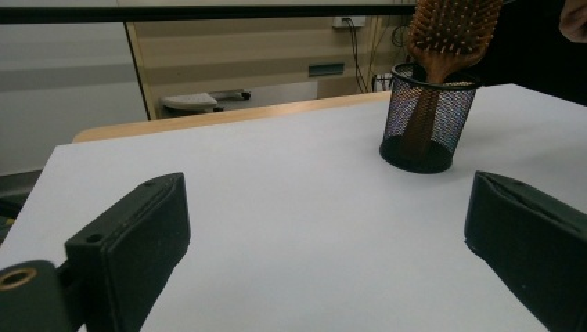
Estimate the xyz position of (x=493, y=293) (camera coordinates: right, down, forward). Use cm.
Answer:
(13.6, 8.7, 20.3)

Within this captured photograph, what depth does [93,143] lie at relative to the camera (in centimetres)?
36.9

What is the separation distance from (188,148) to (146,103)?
111.4 cm

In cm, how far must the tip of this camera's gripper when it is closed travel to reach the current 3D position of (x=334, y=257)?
13.2

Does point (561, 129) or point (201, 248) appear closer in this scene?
point (201, 248)

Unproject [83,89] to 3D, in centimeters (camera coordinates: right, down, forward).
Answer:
(-83.4, -30.6, 118.3)

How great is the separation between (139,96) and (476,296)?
139.7cm

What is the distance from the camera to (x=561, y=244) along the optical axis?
0.063 m

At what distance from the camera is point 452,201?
0.289 metres

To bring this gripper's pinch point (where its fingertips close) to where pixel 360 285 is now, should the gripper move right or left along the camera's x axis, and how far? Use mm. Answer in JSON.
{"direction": "right", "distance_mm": 37}

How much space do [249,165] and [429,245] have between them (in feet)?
0.643

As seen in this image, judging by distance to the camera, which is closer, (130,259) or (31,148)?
(130,259)

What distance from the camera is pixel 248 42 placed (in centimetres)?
137.4

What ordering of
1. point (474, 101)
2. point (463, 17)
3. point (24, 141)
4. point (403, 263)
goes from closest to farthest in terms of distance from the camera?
point (403, 263) < point (463, 17) < point (474, 101) < point (24, 141)

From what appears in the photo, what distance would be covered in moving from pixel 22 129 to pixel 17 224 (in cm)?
124.9

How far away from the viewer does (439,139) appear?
0.309 metres

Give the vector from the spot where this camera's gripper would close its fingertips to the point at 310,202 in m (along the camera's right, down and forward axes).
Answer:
(0.006, 0.027, 0.170)

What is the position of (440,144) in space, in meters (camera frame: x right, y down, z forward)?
(0.153, -0.023, 0.312)

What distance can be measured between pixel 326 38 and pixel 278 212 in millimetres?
1418

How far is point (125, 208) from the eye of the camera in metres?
0.071

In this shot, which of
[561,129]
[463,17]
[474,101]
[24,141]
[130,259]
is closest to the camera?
[130,259]

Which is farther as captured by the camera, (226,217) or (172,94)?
(172,94)

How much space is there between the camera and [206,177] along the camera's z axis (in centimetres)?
31.4

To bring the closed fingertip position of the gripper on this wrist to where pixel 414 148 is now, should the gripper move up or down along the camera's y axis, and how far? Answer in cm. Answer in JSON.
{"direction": "up", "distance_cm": 2.6}

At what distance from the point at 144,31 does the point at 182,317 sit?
129.7 centimetres

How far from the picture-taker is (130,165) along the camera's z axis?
1.083 feet

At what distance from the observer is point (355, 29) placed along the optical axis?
60.29 inches
